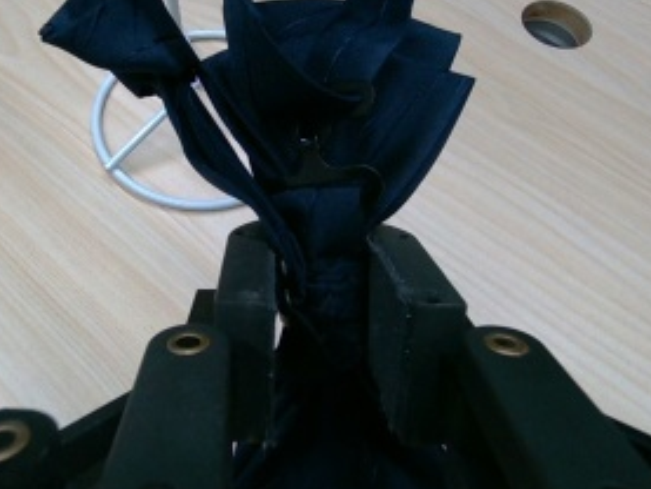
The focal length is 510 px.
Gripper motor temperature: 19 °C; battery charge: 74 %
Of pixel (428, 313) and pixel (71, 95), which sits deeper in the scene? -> pixel (71, 95)
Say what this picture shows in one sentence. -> A dark gripper is closed around a bundle of folded navy fabric above a pale wood-grain surface.
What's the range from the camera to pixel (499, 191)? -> around 306 millimeters
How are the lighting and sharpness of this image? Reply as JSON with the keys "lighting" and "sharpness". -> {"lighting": "dim, with the dark areas hard to make out", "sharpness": "somewhat soft"}
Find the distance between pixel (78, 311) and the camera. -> around 245 millimeters
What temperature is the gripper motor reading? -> 19 °C
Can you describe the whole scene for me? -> Two black gripper jaws with brass-coloured rivets on their linkages hold a gathered piece of dark blue cloth. Behind it is a light wood-grain surface with a round hole near the top right. A white wire ring with spokes, like the base of a stand, is at the upper left.
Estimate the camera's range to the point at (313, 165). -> around 94 millimeters
